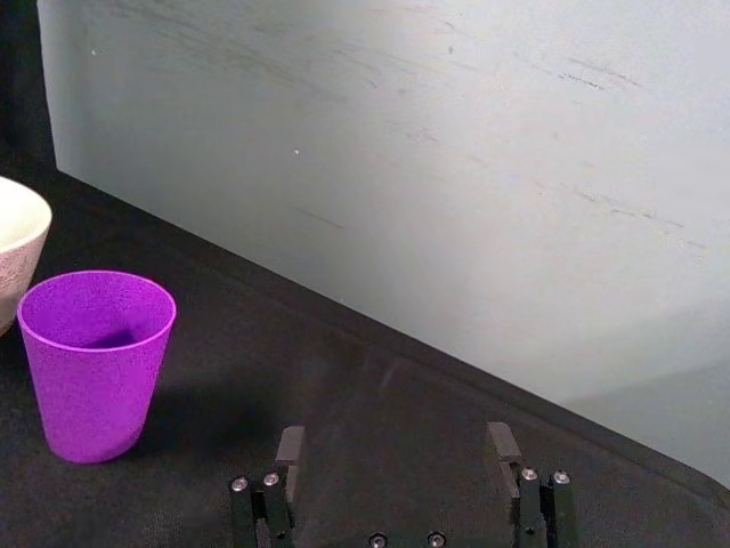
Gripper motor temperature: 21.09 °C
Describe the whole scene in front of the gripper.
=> A purple cup stands on a black surface at the left, with a pale container partly cut off by the image edge beside it. A light grey, scuffed panel rises behind them. The two dark fingers of the gripper show at the bottom, with nothing between them.
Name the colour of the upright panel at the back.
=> The panel is light grey.
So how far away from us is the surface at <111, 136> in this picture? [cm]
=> approximately 82.1 cm
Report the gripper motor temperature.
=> 21.09 °C
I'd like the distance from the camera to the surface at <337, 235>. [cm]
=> approximately 74.8 cm
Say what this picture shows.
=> A robot gripper's view of a purple cup and part of a pale container on a black surface, in front of a light panel.
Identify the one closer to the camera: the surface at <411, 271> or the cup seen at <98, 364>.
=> the cup seen at <98, 364>
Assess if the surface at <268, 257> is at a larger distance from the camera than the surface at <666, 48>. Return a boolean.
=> true
